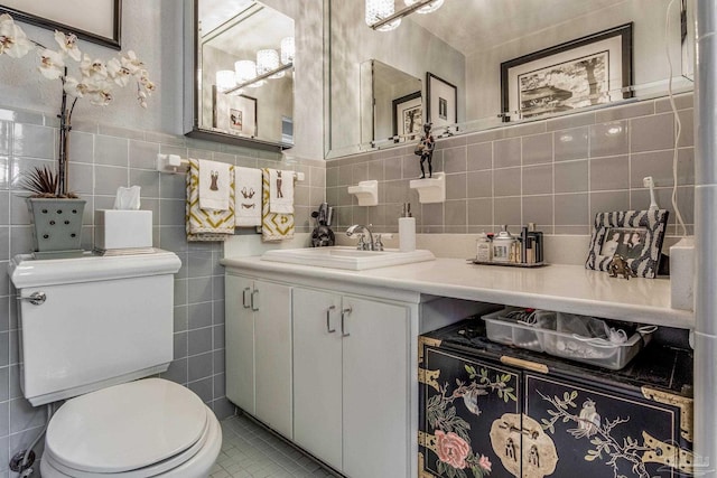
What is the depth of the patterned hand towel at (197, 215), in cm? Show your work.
Endpoints: (198, 160), (198, 241)
Real size ≈ 37.1 cm
Size in pixels = 241 - 160 = 81 px
Focal length ≈ 370 px
Depth = focal length × real size / size in pixels = 370 × 37.1 / 81 = 169.5 cm
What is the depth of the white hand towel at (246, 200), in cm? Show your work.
Endpoints: (248, 167), (248, 227)
Real size ≈ 30.0 cm
Size in pixels = 227 - 167 = 60 px
Depth = focal length × real size / size in pixels = 370 × 30.0 / 60 = 185.0 cm
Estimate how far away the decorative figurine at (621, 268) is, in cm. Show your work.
Endpoints: (607, 271), (632, 271)
Real size ≈ 7.6 cm
Size in pixels = 632 - 607 = 25 px
Depth = focal length × real size / size in pixels = 370 × 7.6 / 25 = 112.5 cm
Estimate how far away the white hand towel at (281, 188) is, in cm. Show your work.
Endpoints: (280, 170), (280, 214)
Real size ≈ 23.3 cm
Size in pixels = 214 - 170 = 44 px
Depth = focal length × real size / size in pixels = 370 × 23.3 / 44 = 195.9 cm
